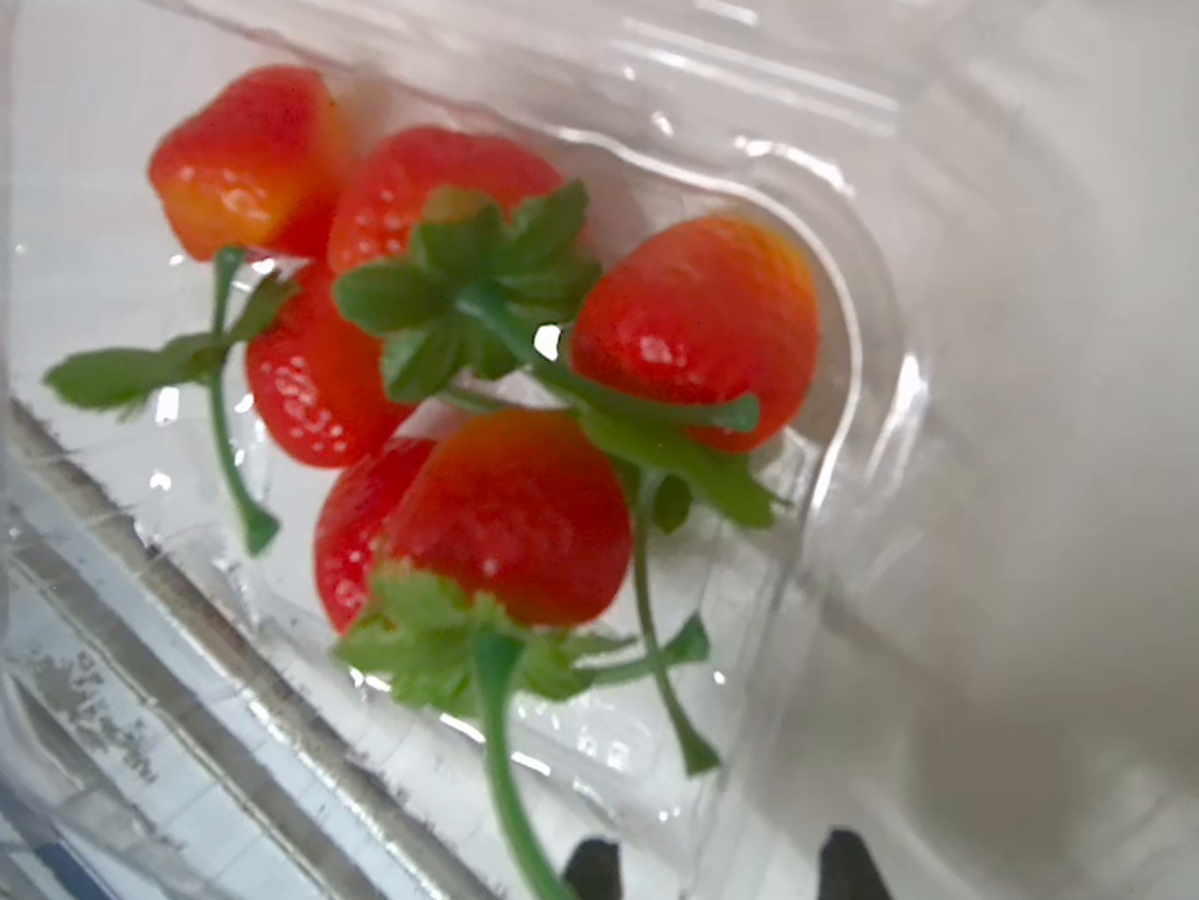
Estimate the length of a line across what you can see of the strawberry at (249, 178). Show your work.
Physical size ≈ 2.0 cm
Edge pixels: (248, 72), (251, 249)
Apparent size = sqrt((251 - 248)^2 + (249 - 72)^2) = 177 px
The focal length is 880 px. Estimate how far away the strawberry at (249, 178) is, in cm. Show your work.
Distance = focal length * physical size / apparent size = 880 * 2.0 / 177 = 9.9 cm
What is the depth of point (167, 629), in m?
0.145
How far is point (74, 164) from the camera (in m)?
0.129
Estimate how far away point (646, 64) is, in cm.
9.8
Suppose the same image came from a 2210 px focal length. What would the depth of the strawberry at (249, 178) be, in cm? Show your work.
Distance = focal length * physical size / apparent size = 2210 * 2.0 / 177 = 25.0 cm
